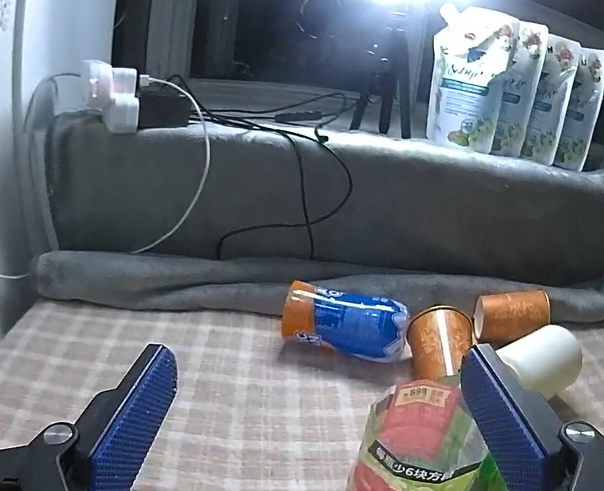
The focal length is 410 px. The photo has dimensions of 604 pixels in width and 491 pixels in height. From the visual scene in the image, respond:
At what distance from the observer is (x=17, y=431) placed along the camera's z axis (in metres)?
0.26

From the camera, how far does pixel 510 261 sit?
518mm

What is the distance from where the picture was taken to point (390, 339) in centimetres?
38.4

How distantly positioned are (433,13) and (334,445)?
1115mm

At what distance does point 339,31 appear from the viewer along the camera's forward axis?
3.637ft

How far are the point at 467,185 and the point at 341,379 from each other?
27.4cm

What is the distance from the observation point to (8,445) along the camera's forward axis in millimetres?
246

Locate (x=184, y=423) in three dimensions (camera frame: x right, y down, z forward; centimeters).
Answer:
(-10.0, 14.9, 31.6)

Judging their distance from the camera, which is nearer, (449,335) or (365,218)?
(449,335)

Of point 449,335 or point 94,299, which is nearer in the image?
point 449,335

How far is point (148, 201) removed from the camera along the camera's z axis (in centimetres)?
46.4

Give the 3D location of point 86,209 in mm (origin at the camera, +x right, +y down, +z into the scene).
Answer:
(-270, -44, 464)

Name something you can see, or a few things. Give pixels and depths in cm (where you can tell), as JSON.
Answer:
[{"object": "white cup", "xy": [540, 362], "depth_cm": 32.4}, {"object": "green bottle", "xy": [495, 481]}]

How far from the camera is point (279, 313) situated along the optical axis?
47.2 cm

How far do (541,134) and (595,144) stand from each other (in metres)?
1.02

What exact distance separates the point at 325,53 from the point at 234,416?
108.9 centimetres

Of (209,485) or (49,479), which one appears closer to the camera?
(49,479)

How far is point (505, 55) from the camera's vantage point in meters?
0.51
